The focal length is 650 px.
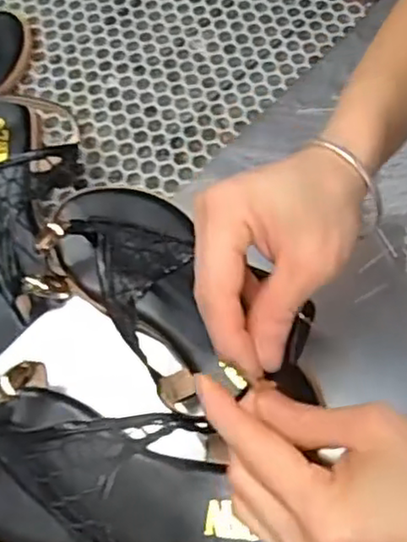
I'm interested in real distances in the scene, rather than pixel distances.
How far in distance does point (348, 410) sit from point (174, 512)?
13.1 cm

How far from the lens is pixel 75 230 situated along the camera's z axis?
1.405 feet

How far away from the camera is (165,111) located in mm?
542

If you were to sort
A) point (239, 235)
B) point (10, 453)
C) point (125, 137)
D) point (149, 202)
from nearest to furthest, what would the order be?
point (239, 235)
point (10, 453)
point (149, 202)
point (125, 137)

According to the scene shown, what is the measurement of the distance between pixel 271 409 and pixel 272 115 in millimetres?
272

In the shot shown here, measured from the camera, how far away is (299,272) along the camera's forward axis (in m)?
0.286

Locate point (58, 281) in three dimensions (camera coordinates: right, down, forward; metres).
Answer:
(-0.093, 0.005, 0.448)

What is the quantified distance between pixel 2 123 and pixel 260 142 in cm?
20.6

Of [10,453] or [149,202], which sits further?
[149,202]

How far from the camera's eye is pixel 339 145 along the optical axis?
30.1 centimetres

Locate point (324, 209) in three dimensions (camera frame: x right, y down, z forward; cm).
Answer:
(5.4, -2.8, 28.4)

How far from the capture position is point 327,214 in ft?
0.934

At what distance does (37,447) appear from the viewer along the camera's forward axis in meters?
0.349

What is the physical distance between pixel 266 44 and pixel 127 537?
40.3cm

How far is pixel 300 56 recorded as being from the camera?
546 millimetres

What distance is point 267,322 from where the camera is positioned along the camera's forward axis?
28.8cm

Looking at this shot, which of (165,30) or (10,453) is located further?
(165,30)

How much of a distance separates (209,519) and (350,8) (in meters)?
0.437

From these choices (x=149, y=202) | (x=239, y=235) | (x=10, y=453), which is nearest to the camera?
(x=239, y=235)

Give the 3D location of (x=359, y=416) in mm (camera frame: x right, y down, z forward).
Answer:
(67, 62, 277)

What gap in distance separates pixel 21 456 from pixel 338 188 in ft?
0.695

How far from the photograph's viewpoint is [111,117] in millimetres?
547
